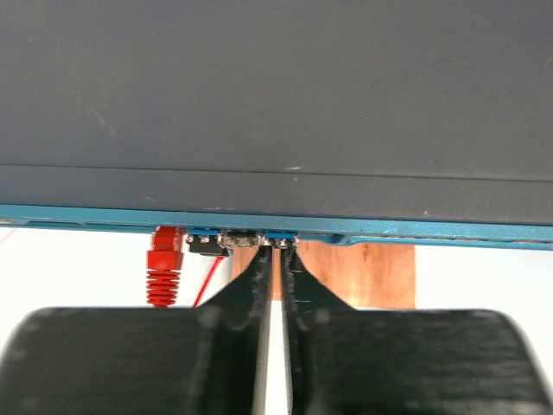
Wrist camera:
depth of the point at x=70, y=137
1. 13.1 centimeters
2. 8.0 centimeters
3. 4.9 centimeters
1. 13.1 centimeters
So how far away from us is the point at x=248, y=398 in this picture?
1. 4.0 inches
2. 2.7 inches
2. 2.7 inches
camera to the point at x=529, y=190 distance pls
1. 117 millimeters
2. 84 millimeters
1. 117 millimeters
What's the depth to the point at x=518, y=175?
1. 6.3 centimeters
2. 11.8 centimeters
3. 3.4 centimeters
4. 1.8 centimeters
2. 11.8 centimeters
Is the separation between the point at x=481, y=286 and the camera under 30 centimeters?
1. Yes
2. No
2. No
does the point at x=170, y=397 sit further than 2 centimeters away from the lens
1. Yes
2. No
1. Yes
